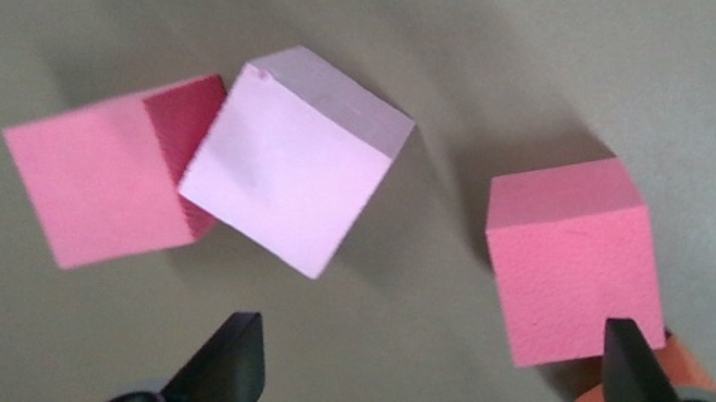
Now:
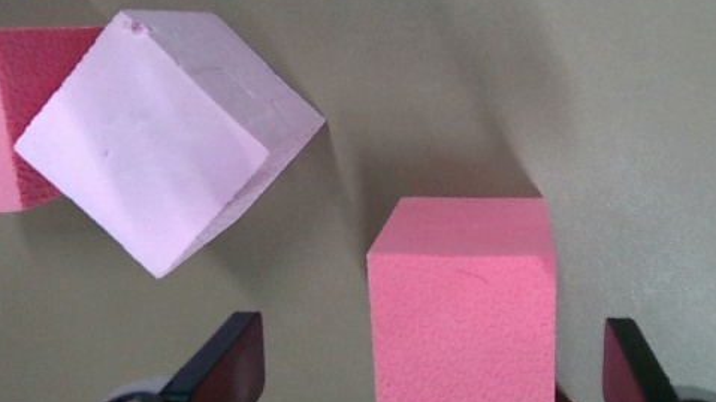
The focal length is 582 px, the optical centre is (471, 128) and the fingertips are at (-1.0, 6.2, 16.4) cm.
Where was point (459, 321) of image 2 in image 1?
[572, 273]
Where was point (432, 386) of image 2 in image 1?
[557, 331]
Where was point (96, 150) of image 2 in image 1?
[246, 181]
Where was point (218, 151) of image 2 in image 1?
[347, 165]
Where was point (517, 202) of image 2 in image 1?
[597, 164]
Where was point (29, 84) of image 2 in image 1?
[176, 136]
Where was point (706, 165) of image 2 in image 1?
out of view
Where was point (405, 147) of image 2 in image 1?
[488, 133]
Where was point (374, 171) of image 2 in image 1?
[464, 159]
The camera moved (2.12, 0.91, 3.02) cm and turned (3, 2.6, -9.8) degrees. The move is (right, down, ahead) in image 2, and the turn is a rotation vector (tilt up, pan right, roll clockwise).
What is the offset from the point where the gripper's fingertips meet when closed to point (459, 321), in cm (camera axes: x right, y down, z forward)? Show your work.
Match in image 1: (572, 273)
Lens distortion: small
Without the rotation = (572, 273) rotated by (-3, -2.6, 9.8) degrees = (518, 318)
Parallax in x = 518 - 459 = 59 px
Pixels from centre = 518 - 471 = 47 px
Depth = (focal length * move right - pixels from centre * move ahead) / parallax = (582 * 2.12 - 47 * 3.02) / 59 = (1233.84 - 141.94) / 59 = 1091.9 / 59 = 18.5 cm
Right of the camera = (x - centre x) * depth / focal length = (459 - 471) * 18.5 / 582 = -0.4 cm
Down from the camera = (y - centre y) * depth / focal length = (321 - 128) * 18.5 / 582 = 6.1 cm
Offset = (right, down, depth) - fingertips = (-0.4, 6.1, 18.5) - (-1.0, 6.2, 16.4) = (0.6, -0.1, 2.1) cm
Between the fingers? no
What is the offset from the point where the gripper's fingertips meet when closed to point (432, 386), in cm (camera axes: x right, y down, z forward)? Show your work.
Match in image 1: (557, 331)
Lens distortion: small
Without the rotation = (557, 331) rotated by (-3, -2.6, 9.8) degrees = (493, 374)
Parallax in x = 493 - 432 = 61 px
Pixels from centre = 493 - 471 = 22 px
Depth = (focal length * move right - pixels from centre * move ahead) / parallax = (582 * 2.12 - 22 * 3.02) / 61 = (1233.84 - 66.44) / 61 = 1167.4 / 61 = 19.1 cm
Right of the camera = (x - centre x) * depth / focal length = (432 - 471) * 19.1 / 582 = -1.3 cm
Down from the camera = (y - centre y) * depth / focal length = (386 - 128) * 19.1 / 582 = 8.5 cm
Offset = (right, down, depth) - fingertips = (-1.3, 8.5, 19.1) - (-1.0, 6.2, 16.4) = (-0.3, 2.3, 2.7) cm
Between the fingers? no
